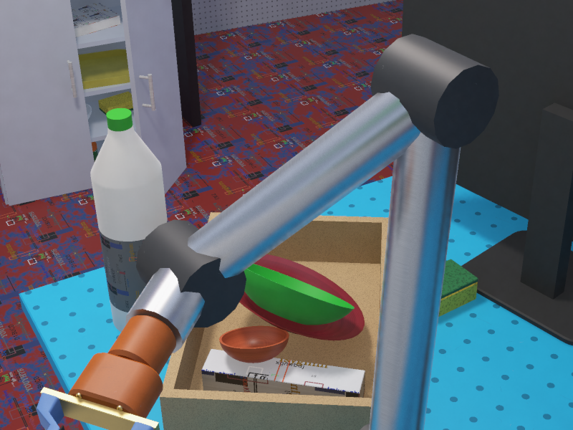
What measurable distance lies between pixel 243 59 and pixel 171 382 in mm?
2631

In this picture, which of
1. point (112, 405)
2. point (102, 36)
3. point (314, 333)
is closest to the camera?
point (112, 405)

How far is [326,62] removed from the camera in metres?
3.645

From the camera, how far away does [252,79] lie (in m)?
3.542

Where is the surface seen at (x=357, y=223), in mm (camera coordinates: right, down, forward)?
(100, 13, 1431)

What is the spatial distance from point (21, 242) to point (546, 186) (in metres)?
1.783

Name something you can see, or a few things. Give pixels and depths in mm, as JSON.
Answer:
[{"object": "bowl", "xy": [254, 340], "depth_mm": 1267}]

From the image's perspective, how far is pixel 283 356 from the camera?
130.3 centimetres

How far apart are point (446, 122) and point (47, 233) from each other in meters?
2.178

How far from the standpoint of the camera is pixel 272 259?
54.29 inches

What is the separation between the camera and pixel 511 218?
61.40 inches

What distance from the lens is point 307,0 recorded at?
397.9cm

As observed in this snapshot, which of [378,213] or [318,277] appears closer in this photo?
[318,277]

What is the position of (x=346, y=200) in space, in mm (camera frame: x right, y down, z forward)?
(96, -23, 1615)

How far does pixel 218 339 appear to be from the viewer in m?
1.335

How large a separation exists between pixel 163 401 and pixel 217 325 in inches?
8.91

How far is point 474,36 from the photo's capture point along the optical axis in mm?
1335

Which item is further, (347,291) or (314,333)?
(347,291)
